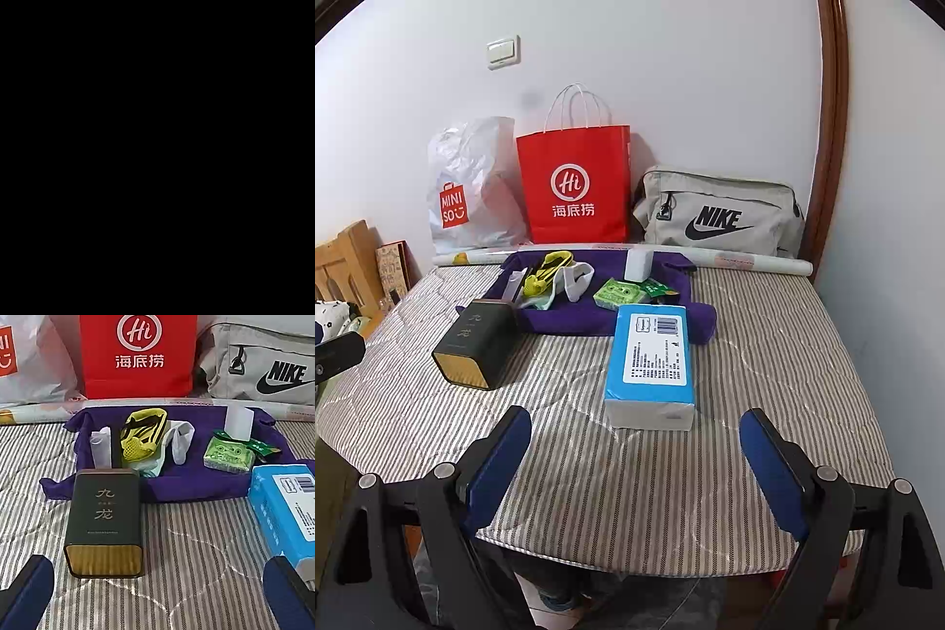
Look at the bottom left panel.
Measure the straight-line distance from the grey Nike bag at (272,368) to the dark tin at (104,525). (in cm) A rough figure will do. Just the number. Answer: 49
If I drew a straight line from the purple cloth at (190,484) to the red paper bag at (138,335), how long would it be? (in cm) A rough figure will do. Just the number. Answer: 33
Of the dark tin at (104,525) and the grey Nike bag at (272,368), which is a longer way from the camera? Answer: grey Nike bag
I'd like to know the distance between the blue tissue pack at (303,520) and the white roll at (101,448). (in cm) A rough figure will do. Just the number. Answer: 31
